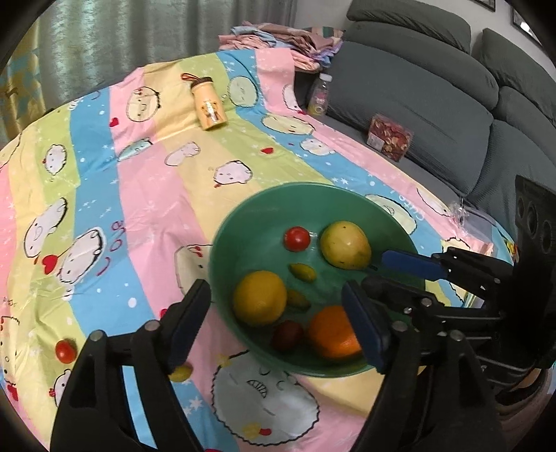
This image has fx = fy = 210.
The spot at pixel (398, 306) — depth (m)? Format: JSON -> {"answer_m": 0.114}
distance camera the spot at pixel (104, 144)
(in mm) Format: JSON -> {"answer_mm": 364}
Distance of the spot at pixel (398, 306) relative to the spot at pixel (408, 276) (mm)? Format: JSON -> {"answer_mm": 89}
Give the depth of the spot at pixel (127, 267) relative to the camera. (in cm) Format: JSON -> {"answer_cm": 21.1}
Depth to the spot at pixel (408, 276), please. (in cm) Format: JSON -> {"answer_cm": 18.4}
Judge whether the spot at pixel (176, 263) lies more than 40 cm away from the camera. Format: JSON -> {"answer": false}
